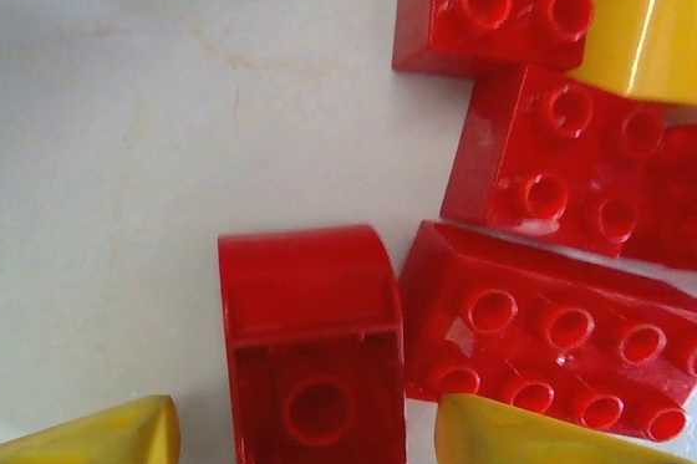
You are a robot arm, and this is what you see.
tool tip to the red lego at 311,301, distance please
Reply in plain English.
=> Distance from the fingertips to the red lego at 311,301: 2.6 centimetres.
